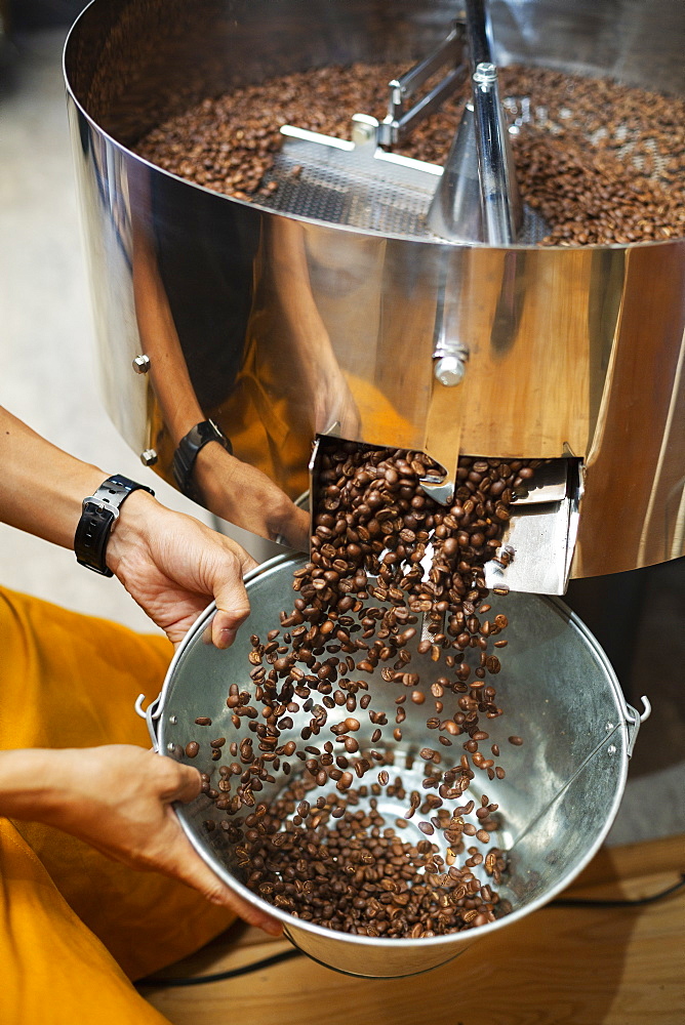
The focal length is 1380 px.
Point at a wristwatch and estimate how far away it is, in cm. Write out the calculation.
Location: (102, 521)
Opposite edges: (83, 565), (120, 474)
Apparent size = √((120 - 83)² + (565 - 474)²) = 98 px
True size ≈ 6.5 cm
Depth = focal length · true size / apparent size = 1380 · 6.5 / 98 = 91.5 cm
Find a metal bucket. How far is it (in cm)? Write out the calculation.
Location: (528, 793)
Opposite edges: (155, 740), (622, 773)
Apparent size = √((622 - 155)² + (773 - 740)²) = 468 px
True size ≈ 29.6 cm
Depth = focal length · true size / apparent size = 1380 · 29.6 / 468 = 87.3 cm
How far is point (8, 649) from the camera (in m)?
0.894
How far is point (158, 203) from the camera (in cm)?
76.9
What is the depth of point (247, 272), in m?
0.759
